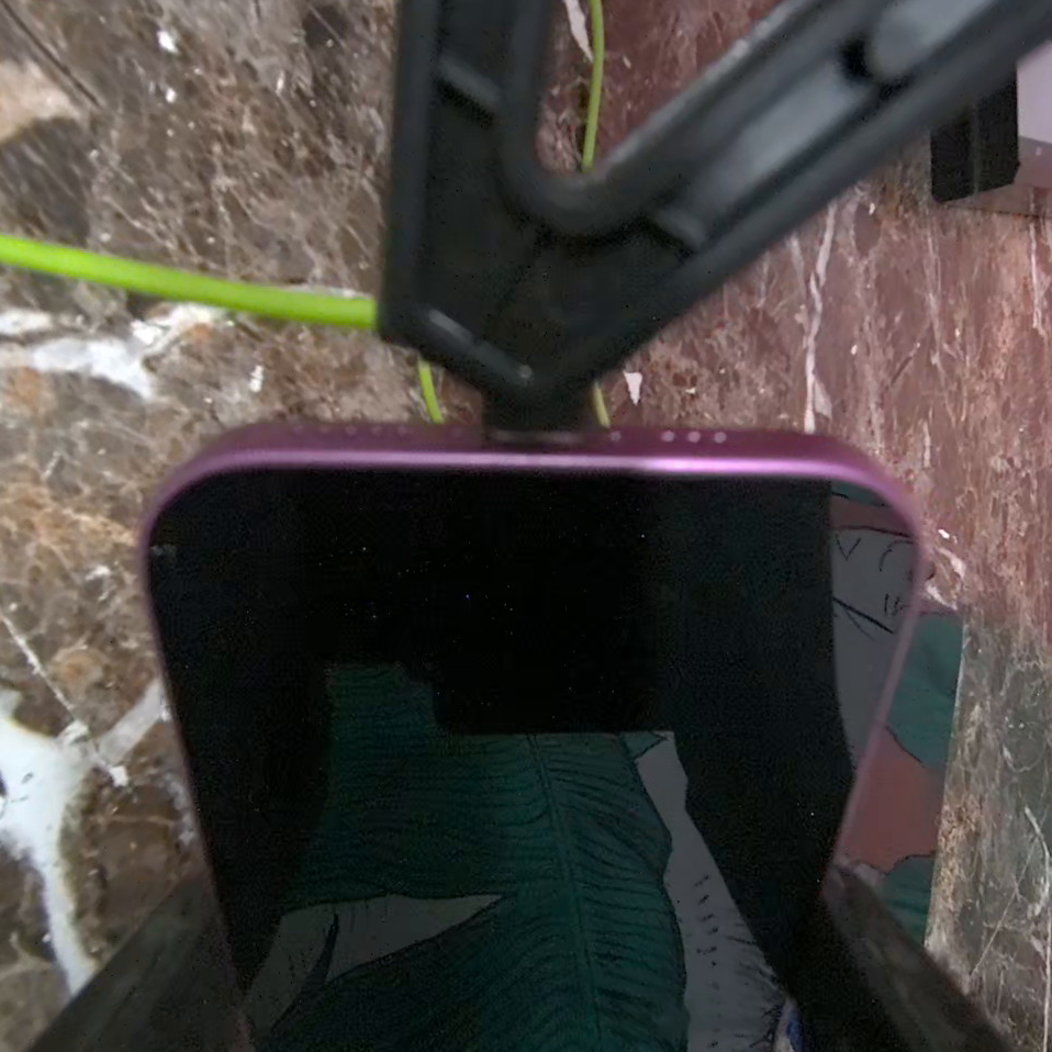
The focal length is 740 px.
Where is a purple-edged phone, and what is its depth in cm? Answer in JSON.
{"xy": [461, 931], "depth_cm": 8.6}
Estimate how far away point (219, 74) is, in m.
0.134
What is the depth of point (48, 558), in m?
0.123
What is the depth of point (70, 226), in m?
0.123
